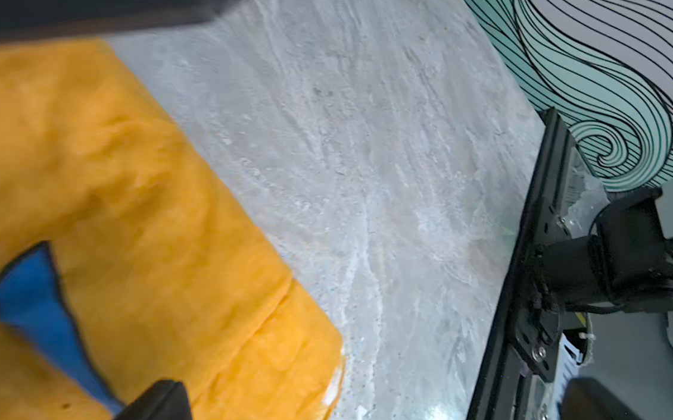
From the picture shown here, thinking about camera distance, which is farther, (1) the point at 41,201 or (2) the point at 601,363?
(2) the point at 601,363

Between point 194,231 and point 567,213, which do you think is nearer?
point 194,231

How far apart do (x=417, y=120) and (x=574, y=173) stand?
0.323 metres

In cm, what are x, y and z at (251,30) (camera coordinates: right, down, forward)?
(-6.1, -12.5, 29.2)

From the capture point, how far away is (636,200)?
0.337 meters

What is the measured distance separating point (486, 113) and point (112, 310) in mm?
434

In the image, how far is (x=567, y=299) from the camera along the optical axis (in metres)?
0.392

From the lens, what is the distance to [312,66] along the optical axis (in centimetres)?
31.8

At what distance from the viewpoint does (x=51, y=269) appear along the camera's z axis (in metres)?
0.153

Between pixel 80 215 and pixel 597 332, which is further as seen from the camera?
pixel 597 332

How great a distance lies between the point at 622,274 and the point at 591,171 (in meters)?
0.342

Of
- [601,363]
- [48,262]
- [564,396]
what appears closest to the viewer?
[564,396]

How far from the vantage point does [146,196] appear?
169mm

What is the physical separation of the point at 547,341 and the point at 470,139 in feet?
0.671

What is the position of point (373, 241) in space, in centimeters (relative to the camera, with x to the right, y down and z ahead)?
(3.0, 2.1, 30.6)

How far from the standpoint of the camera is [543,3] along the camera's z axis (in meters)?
0.525

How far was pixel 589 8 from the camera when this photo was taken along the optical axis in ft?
1.631

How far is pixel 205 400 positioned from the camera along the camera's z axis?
0.159m

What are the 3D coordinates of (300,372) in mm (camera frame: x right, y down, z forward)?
(-14, 66, 186)

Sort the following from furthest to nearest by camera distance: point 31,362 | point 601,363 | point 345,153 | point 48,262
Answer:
point 601,363
point 345,153
point 31,362
point 48,262

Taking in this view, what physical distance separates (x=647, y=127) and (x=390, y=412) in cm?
55.7

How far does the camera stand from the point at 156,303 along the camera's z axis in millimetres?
160
